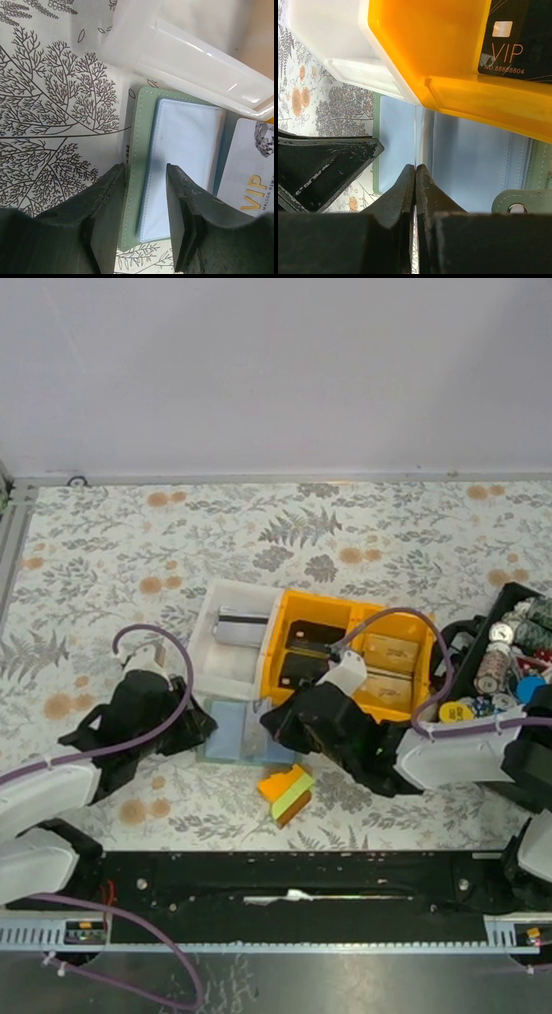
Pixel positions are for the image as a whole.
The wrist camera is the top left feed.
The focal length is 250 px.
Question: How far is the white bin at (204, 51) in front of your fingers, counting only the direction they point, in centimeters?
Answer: About 2.6 cm, forward only.

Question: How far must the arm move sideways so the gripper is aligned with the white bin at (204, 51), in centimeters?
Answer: Approximately 2.8 cm to the right.

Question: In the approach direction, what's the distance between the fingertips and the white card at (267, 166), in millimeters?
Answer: Approximately 11 mm.

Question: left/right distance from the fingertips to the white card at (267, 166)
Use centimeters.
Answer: About 8.2 cm to the right, I think.

